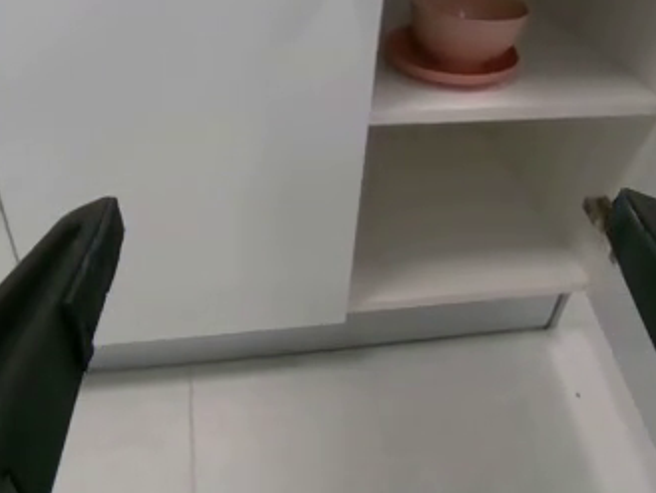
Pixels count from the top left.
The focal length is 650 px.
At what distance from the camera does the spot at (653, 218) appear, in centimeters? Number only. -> 12.0
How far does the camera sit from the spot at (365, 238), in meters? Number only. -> 0.997
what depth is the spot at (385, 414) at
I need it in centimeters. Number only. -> 90.5
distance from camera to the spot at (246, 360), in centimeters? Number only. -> 95.5
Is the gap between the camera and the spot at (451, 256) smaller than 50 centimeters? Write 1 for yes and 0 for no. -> 0
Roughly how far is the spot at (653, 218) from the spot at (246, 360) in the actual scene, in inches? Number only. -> 34.3
